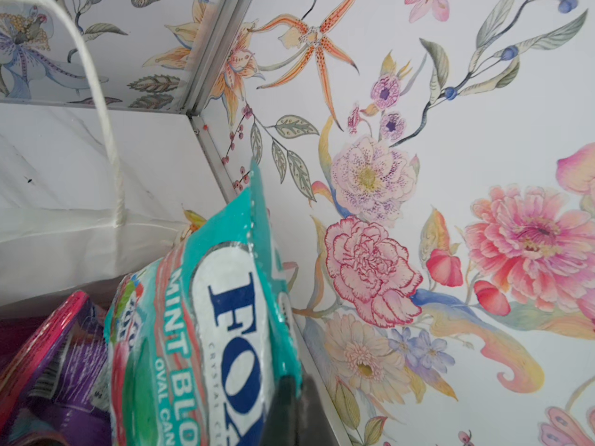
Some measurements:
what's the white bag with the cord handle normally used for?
it's normally used for carrying shopping or other small items.
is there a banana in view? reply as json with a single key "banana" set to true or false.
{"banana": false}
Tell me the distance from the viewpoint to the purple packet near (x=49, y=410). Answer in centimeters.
~16.6 cm
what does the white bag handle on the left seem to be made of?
twisted paper cord
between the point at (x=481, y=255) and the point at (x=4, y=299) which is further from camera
the point at (x=481, y=255)
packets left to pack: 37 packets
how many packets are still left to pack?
there are 37 packets left to pack.
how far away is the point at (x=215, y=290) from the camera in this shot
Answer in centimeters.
~10.8 cm
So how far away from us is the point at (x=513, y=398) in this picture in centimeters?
~34.6 cm
